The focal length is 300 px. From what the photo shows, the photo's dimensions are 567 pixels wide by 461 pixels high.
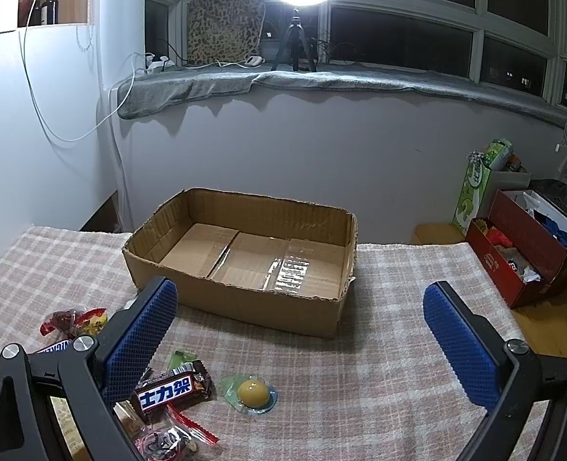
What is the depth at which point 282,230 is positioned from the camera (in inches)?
16.98

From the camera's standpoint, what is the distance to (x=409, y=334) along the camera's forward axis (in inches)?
11.62

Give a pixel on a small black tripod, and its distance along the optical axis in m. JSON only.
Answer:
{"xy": [295, 46], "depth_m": 0.786}

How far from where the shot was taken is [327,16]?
1.15 m

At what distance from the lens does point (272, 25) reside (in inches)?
44.57

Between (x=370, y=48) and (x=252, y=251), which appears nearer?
(x=252, y=251)

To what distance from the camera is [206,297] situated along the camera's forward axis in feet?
0.99

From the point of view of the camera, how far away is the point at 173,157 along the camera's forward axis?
794 millimetres

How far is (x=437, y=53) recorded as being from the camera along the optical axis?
4.017ft

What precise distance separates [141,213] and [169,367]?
0.75m

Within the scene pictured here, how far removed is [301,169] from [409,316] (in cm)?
56.8

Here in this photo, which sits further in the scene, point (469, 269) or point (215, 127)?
point (215, 127)

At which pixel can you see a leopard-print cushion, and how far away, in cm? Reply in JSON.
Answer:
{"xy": [225, 31], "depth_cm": 113.8}

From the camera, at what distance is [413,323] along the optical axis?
12.08 inches

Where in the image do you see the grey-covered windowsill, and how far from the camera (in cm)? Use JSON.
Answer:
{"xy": [345, 79], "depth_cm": 67.0}

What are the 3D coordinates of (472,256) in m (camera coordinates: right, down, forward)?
(0.283, 0.047, 0.386)

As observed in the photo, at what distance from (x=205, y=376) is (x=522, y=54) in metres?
2.12

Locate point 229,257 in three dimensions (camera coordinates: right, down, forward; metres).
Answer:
(-0.073, 0.038, 0.404)

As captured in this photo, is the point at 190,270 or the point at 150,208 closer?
the point at 190,270

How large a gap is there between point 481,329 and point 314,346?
239mm
